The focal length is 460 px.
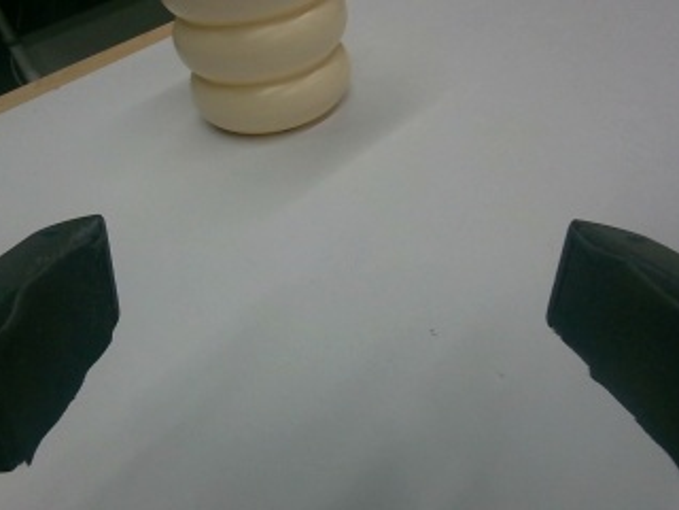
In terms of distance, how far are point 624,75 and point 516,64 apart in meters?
0.060

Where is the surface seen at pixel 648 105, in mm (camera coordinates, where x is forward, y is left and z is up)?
(260, -164, 80)

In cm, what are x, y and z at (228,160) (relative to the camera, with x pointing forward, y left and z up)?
(26.2, 6.5, 5.5)

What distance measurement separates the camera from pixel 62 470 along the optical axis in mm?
144

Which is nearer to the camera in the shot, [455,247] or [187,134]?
[455,247]

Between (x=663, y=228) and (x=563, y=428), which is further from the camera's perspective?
(x=663, y=228)

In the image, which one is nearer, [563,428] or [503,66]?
[563,428]

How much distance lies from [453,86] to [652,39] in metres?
0.133

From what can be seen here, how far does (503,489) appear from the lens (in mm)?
133

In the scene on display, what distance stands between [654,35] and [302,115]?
239 mm

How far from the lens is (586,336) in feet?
0.281

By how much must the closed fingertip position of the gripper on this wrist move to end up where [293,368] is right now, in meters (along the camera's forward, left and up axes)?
(0.053, 0.017, -0.039)

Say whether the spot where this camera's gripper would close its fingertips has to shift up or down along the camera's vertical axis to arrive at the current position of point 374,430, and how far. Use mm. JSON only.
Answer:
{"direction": "down", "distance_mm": 54}

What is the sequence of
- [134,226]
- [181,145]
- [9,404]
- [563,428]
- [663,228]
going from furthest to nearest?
1. [181,145]
2. [134,226]
3. [663,228]
4. [563,428]
5. [9,404]

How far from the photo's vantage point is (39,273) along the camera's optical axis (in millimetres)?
66

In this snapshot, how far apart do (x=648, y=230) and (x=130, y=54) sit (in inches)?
17.81

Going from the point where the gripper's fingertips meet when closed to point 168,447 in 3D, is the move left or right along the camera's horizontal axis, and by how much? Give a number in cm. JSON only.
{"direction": "left", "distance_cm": 5.7}

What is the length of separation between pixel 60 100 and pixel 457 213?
0.324m

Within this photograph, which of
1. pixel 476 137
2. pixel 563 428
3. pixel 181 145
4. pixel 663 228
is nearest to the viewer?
pixel 563 428

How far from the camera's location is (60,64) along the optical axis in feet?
4.966

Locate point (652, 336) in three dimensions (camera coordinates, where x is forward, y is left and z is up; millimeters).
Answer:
(73, -47, -12)

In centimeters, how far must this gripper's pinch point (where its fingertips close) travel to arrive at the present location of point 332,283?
8.0

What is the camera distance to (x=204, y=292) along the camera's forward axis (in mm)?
193

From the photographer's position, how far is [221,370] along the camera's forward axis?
0.545 ft

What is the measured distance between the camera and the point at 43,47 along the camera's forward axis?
145.2 centimetres

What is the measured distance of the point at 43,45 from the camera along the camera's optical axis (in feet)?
4.757

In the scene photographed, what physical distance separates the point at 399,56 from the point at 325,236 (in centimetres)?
18.9
